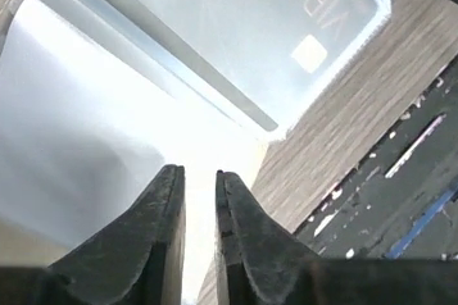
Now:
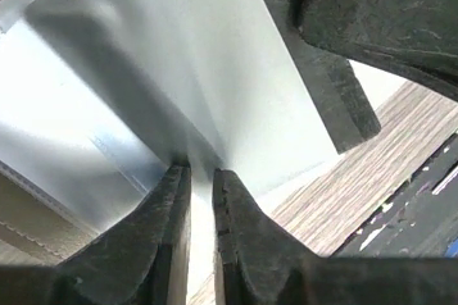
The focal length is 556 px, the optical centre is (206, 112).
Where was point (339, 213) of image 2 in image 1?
[285, 204]
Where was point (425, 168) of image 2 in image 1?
[372, 155]
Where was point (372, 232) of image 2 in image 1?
[325, 218]
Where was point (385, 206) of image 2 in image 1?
[335, 194]
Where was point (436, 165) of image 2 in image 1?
[385, 151]
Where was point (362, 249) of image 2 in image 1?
[316, 234]
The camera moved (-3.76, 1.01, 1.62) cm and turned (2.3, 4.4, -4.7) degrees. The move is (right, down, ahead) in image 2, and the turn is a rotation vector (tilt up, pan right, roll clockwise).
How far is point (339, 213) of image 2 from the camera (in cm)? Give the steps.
In image 1: (285, 204)
Lens distortion: small
Without the rotation = (285, 204) rotated by (-2.3, -4.4, 4.7) degrees = (234, 231)
Disparity in x = 234 − 339 = -105 px
Pixels from centre = 234 − 206 = 28 px
Depth = (focal length × move right − pixels from centre × move ahead) / disparity = (556 × (-3.76) − 28 × 1.62) / (-105) = (-2090.56 − 45.36) / (-105) = -2135.92 / (-105) = 20.3 cm
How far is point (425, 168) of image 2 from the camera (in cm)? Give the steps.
In image 1: (372, 155)
Lens distortion: small
Without the rotation = (372, 155) rotated by (-2.3, -4.4, 4.7) degrees = (322, 188)
Disparity in x = 322 − 425 = -103 px
Pixels from centre = 322 − 206 = 116 px
Depth = (focal length × move right − pixels from centre × move ahead) / disparity = (556 × (-3.76) − 116 × 1.62) / (-103) = (-2090.56 − 187.92) / (-103) = -2278.48 / (-103) = 22.1 cm
